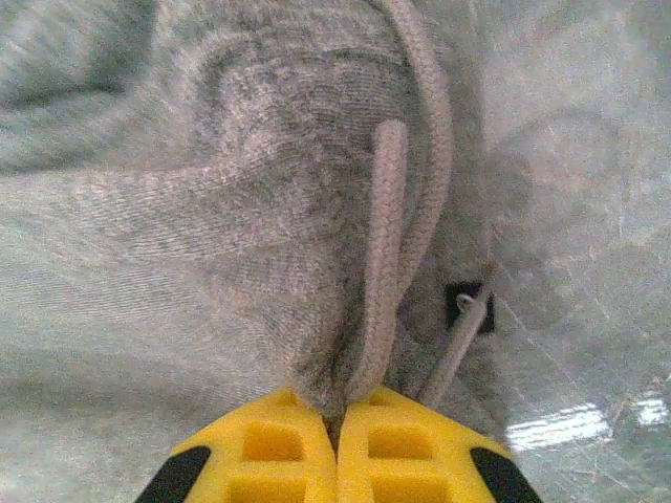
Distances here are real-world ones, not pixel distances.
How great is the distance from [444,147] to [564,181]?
4.8cm

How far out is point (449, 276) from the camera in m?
0.141

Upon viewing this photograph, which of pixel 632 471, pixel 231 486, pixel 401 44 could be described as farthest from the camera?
pixel 632 471

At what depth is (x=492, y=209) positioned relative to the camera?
0.134 metres

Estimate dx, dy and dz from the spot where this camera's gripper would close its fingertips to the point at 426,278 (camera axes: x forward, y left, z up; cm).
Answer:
(5.0, -3.0, 2.5)

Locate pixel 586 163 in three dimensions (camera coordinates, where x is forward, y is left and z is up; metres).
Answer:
(0.124, -0.075, 0.026)

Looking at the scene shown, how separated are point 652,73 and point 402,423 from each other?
120mm

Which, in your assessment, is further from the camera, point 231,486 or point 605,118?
point 605,118

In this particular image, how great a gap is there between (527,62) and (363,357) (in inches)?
4.09

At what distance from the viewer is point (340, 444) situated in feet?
0.211

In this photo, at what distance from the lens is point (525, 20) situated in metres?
0.123

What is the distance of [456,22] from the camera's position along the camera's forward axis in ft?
0.424

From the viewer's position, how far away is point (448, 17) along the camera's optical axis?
13.0cm

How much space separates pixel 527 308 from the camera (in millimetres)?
135

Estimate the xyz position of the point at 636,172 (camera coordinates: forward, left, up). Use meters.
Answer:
(0.120, -0.088, 0.022)

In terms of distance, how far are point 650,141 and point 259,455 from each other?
0.132 meters

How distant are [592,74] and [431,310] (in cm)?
8.8

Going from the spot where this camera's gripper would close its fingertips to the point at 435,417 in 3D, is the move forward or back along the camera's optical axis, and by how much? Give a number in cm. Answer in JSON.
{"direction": "back", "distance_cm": 2.0}

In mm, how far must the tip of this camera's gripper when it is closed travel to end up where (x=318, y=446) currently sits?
29

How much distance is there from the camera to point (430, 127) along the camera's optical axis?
0.351 feet

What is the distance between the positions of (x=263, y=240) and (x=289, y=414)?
37 mm

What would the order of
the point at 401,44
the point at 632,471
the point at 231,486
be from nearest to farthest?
the point at 231,486 → the point at 401,44 → the point at 632,471

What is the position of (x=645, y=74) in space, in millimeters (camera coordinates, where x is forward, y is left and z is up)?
(116, -87, 50)

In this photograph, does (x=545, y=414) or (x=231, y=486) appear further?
(x=545, y=414)

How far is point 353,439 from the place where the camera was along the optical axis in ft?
0.216

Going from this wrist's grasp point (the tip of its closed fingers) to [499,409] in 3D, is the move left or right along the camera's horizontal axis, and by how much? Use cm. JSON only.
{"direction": "right", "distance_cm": 5.5}
